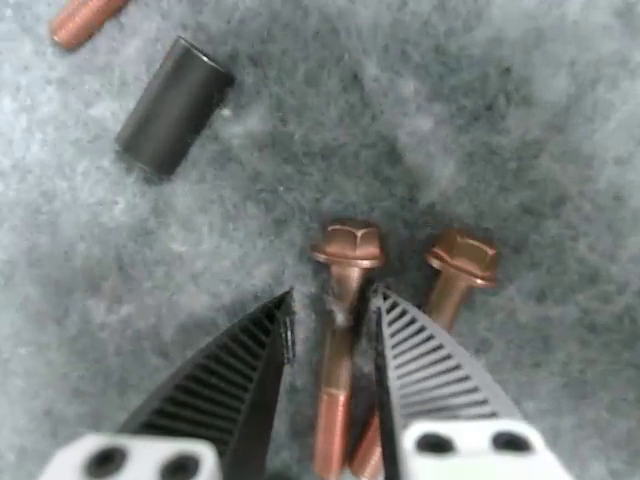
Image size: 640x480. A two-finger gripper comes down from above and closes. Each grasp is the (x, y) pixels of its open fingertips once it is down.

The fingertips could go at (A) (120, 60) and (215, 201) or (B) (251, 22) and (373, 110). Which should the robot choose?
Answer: A

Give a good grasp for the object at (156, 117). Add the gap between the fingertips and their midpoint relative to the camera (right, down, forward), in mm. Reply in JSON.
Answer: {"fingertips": [[130, 68], [235, 158]], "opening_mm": 41, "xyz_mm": [-39, -36, 128]}

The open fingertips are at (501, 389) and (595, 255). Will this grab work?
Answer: No

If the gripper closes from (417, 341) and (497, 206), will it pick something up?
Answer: Yes

